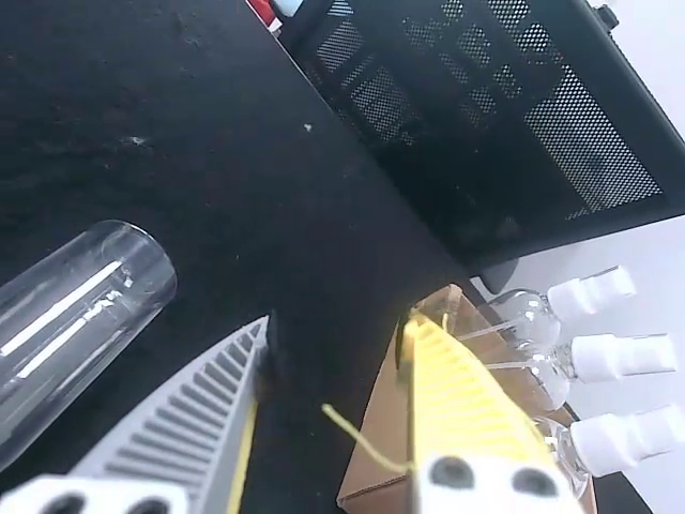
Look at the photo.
Input: What depth would a depth sensor at the camera report for the box seen at x=385, y=451? Roughly is fine.
Output: 0.23 meters
Input: How far does the spot at x=214, y=277 sit from the box seen at x=385, y=451? Roughly is fine.
Output: 0.12 meters
Input: Distance of the spot at x=214, y=277 from camera < 0.63 meters? True or false?
Output: True
Input: What's the range from the camera to the spot at x=240, y=280? Roughly is fine.
Output: 0.28 meters
Input: Is the spot at x=317, y=475 less than 0.1 meters out from the lens? True or false?
Output: False
Input: Depth reading at the spot at x=613, y=365? Roughly is fine.
Output: 0.23 meters
